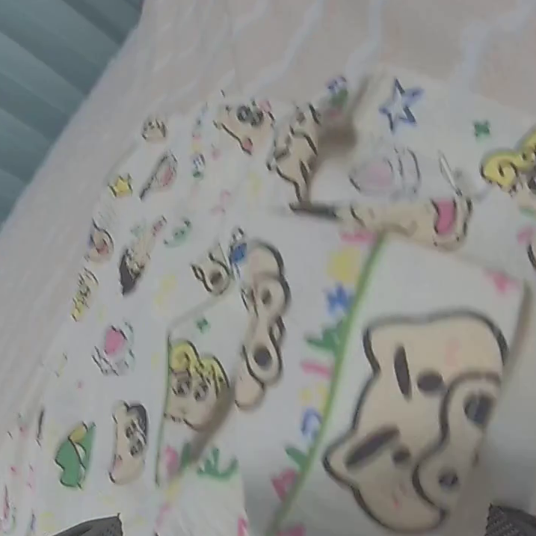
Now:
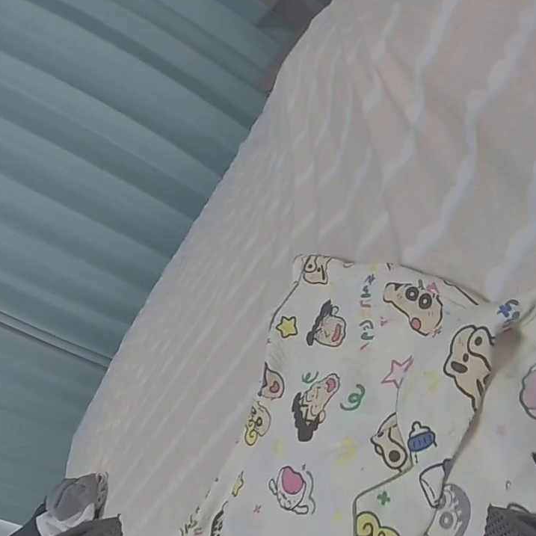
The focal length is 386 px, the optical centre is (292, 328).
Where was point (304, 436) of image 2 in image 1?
[128, 289]
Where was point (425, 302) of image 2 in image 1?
[257, 119]
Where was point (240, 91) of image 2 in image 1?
[117, 6]
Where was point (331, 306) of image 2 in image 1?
[167, 156]
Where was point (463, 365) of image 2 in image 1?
[286, 149]
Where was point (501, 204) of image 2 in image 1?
[344, 30]
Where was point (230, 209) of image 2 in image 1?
[91, 116]
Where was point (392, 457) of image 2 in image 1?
[213, 279]
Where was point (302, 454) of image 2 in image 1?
[124, 309]
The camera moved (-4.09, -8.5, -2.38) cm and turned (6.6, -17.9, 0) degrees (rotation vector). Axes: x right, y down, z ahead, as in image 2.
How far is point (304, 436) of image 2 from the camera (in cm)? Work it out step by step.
Match in image 1: (128, 289)
Lens distortion: too large to triangulate
Depth ≈ 31.2 cm
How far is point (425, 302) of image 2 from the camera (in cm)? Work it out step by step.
Match in image 1: (257, 119)
Lens distortion: too large to triangulate
Depth ≈ 25.5 cm
